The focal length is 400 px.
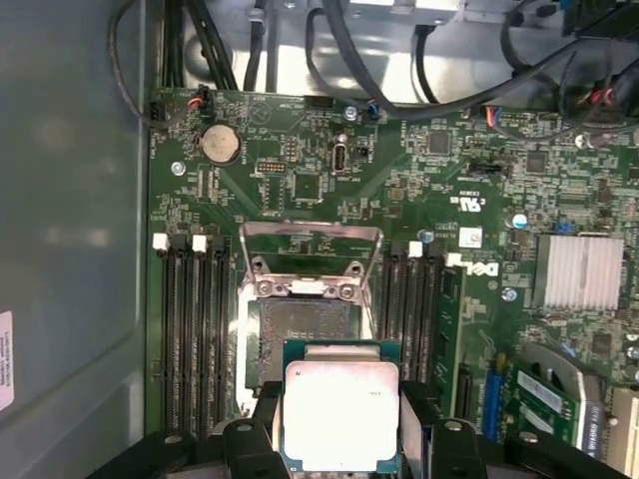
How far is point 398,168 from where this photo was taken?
0.744ft

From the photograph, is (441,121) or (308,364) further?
(441,121)

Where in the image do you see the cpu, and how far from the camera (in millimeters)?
[341,415], 148 millimeters

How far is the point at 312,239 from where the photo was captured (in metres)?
0.228

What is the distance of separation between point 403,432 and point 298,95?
17.5 centimetres

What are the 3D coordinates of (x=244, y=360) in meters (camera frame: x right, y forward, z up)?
(-0.043, 0.230, -0.067)

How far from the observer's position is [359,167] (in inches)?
8.89

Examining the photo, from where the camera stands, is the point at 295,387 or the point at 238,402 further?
the point at 238,402

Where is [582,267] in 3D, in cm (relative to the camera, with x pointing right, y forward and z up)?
(15.2, 22.5, -1.3)

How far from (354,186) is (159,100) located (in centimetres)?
11.8

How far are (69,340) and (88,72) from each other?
108 millimetres

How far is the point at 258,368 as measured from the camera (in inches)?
9.05

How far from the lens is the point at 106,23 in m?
0.171

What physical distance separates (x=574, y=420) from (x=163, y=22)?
11.56 inches

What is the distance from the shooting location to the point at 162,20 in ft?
0.747

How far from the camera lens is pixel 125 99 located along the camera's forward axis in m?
0.183

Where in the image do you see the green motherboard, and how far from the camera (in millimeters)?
(299,160), 224 millimeters

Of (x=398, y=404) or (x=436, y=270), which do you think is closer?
(x=398, y=404)

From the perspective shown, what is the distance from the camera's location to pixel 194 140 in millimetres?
217
